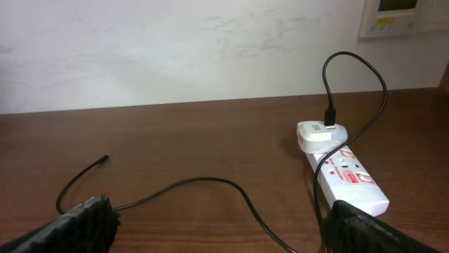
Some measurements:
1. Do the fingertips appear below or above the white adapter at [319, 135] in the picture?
The fingertips appear below the white adapter at [319, 135] in the picture.
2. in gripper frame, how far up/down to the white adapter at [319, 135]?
Go 86 mm down.
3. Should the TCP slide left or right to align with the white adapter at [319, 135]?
The answer is right.
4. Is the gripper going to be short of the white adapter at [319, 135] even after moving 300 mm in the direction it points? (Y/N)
N
